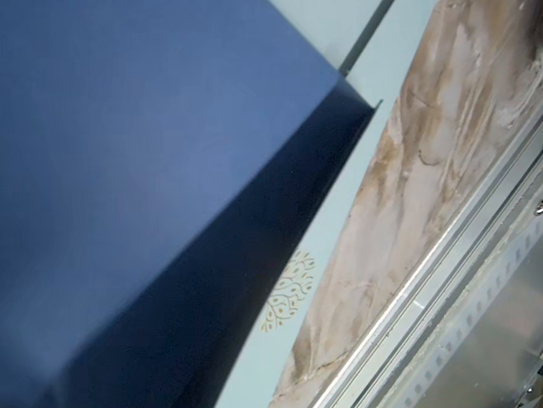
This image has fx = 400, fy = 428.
How far is the spot at (x=25, y=144) from where the picture was taken?
1) 0.071 metres
2) 0.110 metres
3) 0.030 metres
4) 0.046 metres
Answer: 1
Could you work out the distance between the spot at (x=122, y=279) and the spot at (x=25, y=144)?
1) 0.024 metres
2) 0.041 metres
3) 0.069 metres
Answer: 2
I need to know which is nearer the camera, the spot at (x=528, y=304) or the spot at (x=233, y=193).
1) the spot at (x=528, y=304)
2) the spot at (x=233, y=193)
Answer: 2
Is the gap between the camera and the spot at (x=122, y=279) smaller than 0.05 metres?
1) No
2) Yes
Answer: 1
Is the spot at (x=456, y=184) farther from the camera than the spot at (x=273, y=82)?
1) No
2) Yes
Answer: 2
What's the camera's distance to the spot at (x=131, y=341)?
1) 0.074 metres
2) 0.107 metres
Answer: 2
Estimate how far the spot at (x=273, y=82) lies from the spot at (x=456, y=184) in the physical scene.
1) 0.139 metres
2) 0.244 metres
3) 0.079 metres
4) 0.428 metres
Answer: 1
